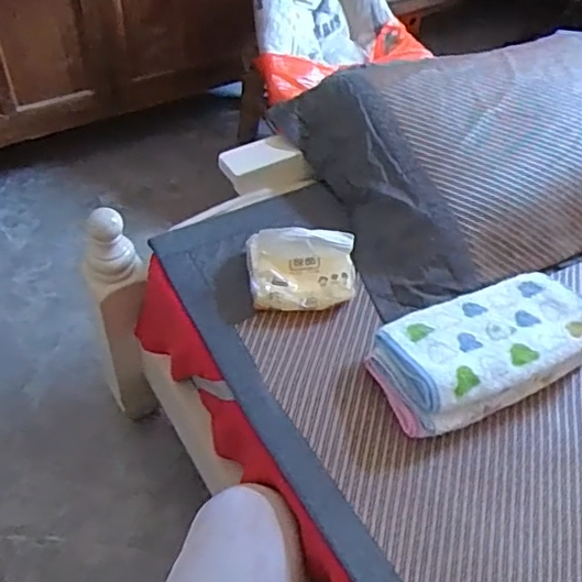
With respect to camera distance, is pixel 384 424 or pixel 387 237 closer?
pixel 384 424

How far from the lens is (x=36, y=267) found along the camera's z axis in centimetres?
136.1

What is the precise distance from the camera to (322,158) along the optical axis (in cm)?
91.3

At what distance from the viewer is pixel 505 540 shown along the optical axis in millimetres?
638

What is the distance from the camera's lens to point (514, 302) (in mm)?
754

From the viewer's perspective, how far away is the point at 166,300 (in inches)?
31.69

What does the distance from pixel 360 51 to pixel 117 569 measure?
47.38 inches

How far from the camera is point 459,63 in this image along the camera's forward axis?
3.121 ft

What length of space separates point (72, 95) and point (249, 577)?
117.6cm

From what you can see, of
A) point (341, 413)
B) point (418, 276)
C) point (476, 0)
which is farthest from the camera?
point (476, 0)

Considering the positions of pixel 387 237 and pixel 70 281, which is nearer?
pixel 387 237

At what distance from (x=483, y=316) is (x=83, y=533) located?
0.743m

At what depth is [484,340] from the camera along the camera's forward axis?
0.704 meters

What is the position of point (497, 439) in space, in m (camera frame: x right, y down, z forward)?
(0.227, 0.162, 0.701)

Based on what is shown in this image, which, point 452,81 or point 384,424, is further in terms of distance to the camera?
point 452,81

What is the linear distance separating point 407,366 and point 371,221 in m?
0.228

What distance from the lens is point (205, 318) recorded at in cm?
77.1

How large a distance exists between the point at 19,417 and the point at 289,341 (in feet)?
2.294

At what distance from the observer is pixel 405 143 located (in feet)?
2.761

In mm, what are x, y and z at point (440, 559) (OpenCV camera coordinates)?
(144, 257, 618)

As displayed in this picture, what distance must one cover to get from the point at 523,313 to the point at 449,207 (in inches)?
6.42

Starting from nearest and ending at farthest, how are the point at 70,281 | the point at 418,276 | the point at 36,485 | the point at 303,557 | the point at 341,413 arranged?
the point at 303,557
the point at 341,413
the point at 418,276
the point at 36,485
the point at 70,281

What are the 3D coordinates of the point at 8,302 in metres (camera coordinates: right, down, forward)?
(-0.580, 0.022, 1.315)
